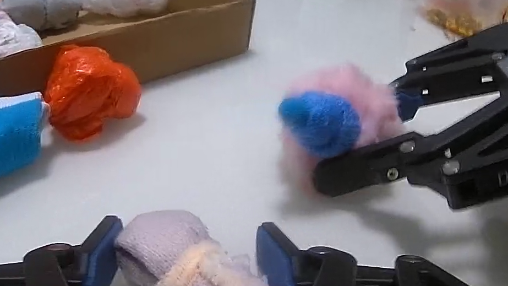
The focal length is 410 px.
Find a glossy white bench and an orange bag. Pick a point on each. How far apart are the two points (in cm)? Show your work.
Glossy white bench: at (304, 28), depth ≈ 38.3 cm
Orange bag: at (91, 92), depth ≈ 20.6 cm
Gap in the image plane ≈ 18.0 cm
Depth gap = 38.3 - 20.6 = 17.7 cm
Total distance = √(gap in the image plane² + depth gap²) = √(18.0² + 17.7²) = 25.2 cm
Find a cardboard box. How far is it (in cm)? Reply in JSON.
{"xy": [194, 34], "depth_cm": 27.5}
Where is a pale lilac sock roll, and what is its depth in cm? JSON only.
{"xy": [194, 276], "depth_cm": 12.5}
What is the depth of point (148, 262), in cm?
13.0
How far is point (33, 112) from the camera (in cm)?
18.9
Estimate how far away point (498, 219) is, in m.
0.178
